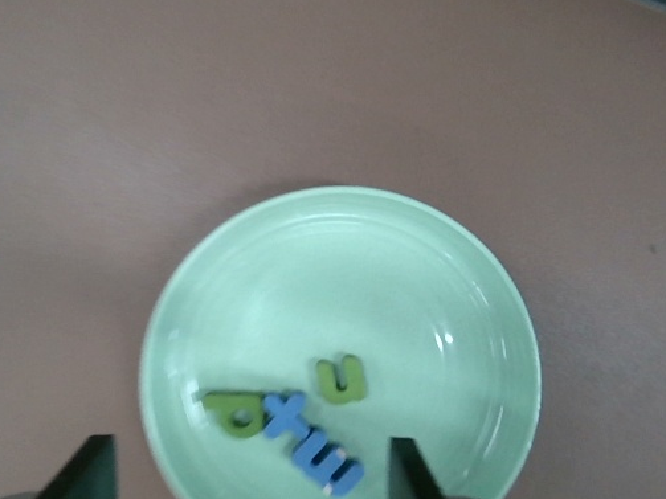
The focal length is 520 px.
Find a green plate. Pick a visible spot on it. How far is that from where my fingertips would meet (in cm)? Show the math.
Where the fingertips would meet: pixel (251, 469), depth: about 16.4 cm
Green plate: pixel (330, 273), depth: about 27.7 cm
Ahead = object depth - fingertip depth = 27.7 - 16.4 = 11.3 cm
Right of the fingertips: about 3.5 cm
Down from the fingertips: about -6.4 cm
Distance = sqrt(ahead^2 + right^2 + down^2) = sqrt(11.3^2 + 3.5^2 + (-6.4)^2) = 13.4 cm
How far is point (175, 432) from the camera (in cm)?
27.1
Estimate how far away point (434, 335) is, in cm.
27.8
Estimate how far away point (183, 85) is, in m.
0.279
